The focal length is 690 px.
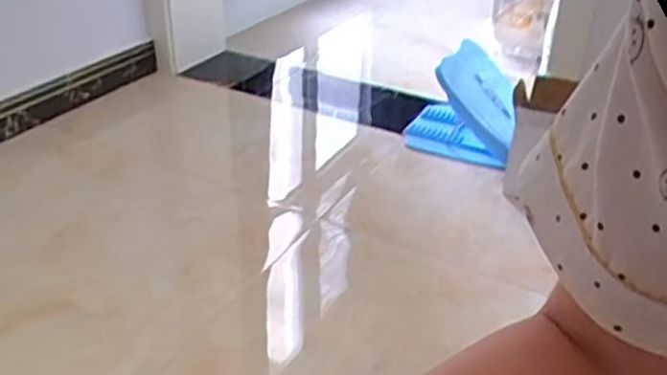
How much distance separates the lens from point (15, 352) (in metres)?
1.027

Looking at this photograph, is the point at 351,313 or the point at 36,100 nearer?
the point at 351,313

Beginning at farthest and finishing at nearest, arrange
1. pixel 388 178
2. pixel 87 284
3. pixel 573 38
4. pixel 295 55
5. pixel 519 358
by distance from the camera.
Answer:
pixel 295 55 → pixel 388 178 → pixel 573 38 → pixel 87 284 → pixel 519 358

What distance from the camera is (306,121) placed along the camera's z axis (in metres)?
2.762

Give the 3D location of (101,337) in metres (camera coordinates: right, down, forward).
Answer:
(-0.355, 0.229, 1.057)

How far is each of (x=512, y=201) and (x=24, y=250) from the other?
0.926 m

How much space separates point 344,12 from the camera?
2.625 metres

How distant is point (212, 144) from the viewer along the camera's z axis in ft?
5.367

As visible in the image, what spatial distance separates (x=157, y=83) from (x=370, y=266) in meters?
0.875

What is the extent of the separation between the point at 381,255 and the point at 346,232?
82mm

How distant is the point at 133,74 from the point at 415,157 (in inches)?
29.79

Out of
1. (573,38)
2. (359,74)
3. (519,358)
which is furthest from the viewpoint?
(359,74)

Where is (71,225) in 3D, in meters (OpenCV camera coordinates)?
(-0.482, 0.070, 1.274)

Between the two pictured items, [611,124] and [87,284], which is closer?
[611,124]

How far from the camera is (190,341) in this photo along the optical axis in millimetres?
1065

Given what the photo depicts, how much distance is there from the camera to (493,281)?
1.221 meters

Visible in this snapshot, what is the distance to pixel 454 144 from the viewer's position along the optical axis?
5.268 ft

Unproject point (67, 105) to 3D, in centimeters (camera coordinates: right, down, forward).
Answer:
(-61.0, -18.8, 158.9)

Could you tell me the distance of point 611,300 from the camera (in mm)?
328

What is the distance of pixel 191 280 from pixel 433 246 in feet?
1.484

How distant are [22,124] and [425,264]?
2.955 ft

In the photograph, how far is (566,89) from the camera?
1432 millimetres

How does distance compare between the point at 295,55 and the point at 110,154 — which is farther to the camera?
the point at 295,55
